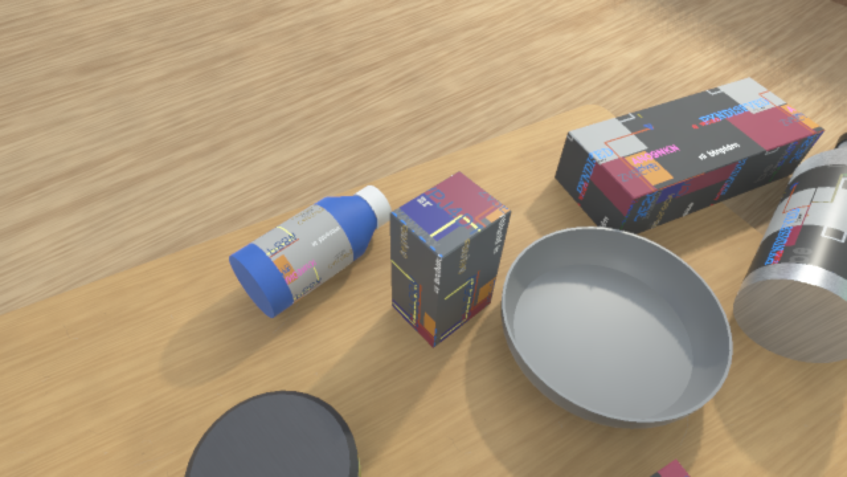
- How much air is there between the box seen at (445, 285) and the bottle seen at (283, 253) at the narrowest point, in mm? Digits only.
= 37
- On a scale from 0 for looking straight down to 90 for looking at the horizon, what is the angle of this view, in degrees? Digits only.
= 40
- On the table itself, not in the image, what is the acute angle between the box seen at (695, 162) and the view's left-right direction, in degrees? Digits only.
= 25
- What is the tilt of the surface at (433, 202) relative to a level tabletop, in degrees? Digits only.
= 0
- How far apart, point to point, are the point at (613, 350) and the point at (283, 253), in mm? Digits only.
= 218
